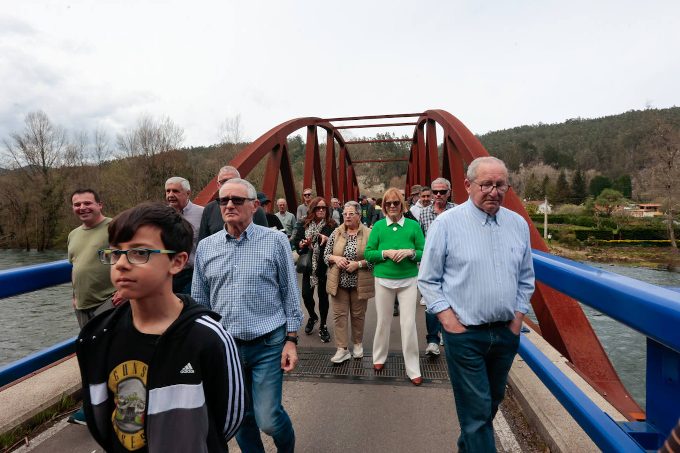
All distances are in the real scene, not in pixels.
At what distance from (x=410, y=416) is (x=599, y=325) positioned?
5.72 meters

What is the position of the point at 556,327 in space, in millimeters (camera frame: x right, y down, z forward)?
(1632, 761, 2760)

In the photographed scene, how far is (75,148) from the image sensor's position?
110 feet

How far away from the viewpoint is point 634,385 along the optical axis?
200 inches

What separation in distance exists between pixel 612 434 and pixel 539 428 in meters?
1.10

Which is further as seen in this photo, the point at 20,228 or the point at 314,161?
the point at 20,228

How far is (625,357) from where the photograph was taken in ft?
17.7

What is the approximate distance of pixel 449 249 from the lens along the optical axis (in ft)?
6.33

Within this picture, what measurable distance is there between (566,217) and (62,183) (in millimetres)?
52297

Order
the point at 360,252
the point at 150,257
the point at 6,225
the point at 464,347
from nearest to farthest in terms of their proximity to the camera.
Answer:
the point at 150,257, the point at 464,347, the point at 360,252, the point at 6,225

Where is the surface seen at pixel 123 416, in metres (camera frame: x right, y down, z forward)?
(-0.68, 0.59, 1.14)

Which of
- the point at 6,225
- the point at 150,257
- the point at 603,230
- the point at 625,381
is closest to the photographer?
the point at 150,257

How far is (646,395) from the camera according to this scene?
132 cm

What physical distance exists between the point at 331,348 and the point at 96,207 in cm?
263

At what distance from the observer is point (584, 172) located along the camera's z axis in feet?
237

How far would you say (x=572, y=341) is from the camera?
106 inches

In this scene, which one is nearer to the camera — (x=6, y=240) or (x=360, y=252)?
(x=360, y=252)

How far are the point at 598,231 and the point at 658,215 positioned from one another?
10085mm

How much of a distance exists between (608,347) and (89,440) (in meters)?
6.45

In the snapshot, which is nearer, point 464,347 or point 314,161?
point 464,347

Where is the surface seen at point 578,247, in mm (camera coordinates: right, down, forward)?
(22486, 1938, 34469)

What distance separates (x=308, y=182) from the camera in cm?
996

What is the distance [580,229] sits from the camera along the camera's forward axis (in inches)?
1455
